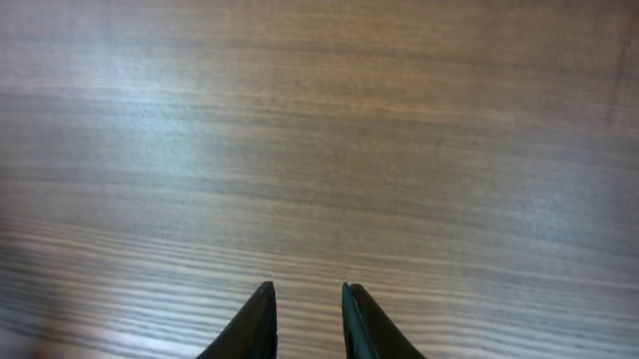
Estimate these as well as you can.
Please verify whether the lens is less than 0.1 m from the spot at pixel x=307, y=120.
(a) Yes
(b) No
b
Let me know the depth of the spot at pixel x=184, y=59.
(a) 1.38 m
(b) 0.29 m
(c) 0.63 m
b
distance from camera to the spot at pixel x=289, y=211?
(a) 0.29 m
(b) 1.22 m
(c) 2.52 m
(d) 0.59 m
a
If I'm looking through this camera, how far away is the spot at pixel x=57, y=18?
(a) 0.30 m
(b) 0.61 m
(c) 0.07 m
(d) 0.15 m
a
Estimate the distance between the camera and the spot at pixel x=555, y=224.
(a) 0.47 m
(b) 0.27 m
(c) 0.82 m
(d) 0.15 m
b
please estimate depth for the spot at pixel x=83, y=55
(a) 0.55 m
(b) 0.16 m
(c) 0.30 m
c
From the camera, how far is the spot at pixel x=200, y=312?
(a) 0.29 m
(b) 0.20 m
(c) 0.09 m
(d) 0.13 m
a
